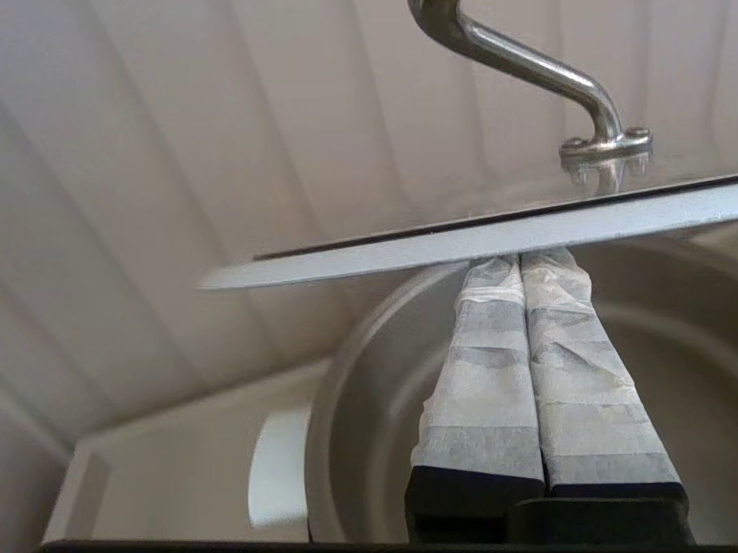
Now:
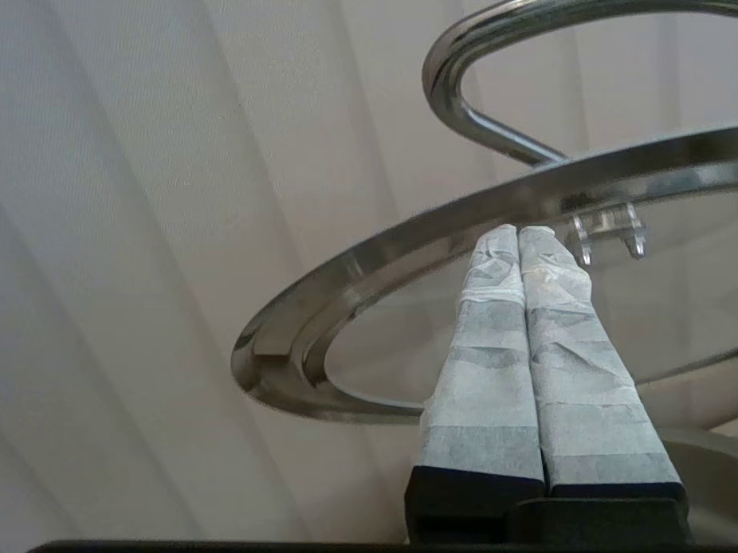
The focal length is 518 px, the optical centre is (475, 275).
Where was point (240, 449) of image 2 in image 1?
[188, 235]
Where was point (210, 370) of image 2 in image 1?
[148, 143]
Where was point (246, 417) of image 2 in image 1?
[192, 200]
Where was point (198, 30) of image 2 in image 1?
out of view
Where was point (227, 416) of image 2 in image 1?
[171, 197]
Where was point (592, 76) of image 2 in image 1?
out of view
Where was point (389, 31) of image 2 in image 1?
out of view
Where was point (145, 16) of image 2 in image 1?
out of view
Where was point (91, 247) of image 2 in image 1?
out of view
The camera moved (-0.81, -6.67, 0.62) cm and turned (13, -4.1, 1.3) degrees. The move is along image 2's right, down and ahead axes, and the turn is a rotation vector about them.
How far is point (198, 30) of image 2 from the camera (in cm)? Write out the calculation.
Same point in image 1: out of view, so can't triangulate
Estimated depth ≈ 27.5 cm
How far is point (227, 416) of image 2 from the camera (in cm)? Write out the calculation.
Same point in image 1: (171, 197)
Lens distortion: small
Corrected for the turn = (171, 197) rotated by (-13, 4.1, -1.3) degrees = (220, 322)
Disparity in y = 322 - 416 = -94 px
Pixels from centre = 322 - 275 = 47 px
Depth = (focal length · move down - pixels from centre · move ahead) / disparity = (518 · (-6.67) - 47 · 0.62) / (-94) = (-3455.06 - 29.14) / (-94) = -3484.2 / (-94) = 37.1 cm
